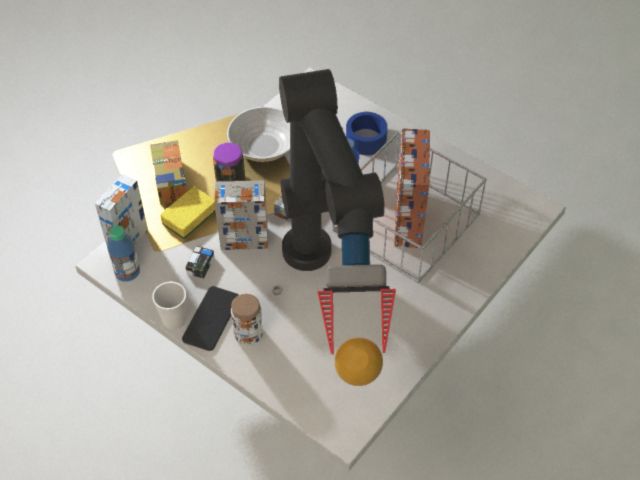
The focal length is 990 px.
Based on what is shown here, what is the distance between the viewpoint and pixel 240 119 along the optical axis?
2.386 metres

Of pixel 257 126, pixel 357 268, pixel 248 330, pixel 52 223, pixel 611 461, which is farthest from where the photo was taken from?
pixel 52 223

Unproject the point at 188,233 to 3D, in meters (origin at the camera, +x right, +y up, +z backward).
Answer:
(-0.294, 0.015, -2.213)

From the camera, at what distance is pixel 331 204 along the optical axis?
5.833 ft

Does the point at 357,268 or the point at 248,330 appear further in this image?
the point at 248,330

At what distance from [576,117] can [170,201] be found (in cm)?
170.8

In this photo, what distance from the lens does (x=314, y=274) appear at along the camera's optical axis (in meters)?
2.152

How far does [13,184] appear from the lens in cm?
322.7

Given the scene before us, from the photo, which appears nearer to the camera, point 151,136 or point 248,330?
point 248,330

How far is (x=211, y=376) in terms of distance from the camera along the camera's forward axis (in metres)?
2.784

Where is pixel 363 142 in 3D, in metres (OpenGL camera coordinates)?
(0.103, 0.230, -2.335)

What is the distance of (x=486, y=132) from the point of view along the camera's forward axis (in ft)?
11.051

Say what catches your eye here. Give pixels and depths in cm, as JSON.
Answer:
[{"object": "jar", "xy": [247, 319], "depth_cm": 196.5}]

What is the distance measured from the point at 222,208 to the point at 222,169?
0.179 m

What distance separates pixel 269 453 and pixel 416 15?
6.129 feet

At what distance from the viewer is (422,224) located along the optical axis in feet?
6.987

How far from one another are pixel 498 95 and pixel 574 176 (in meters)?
0.433

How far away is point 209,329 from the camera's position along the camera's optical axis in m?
2.055
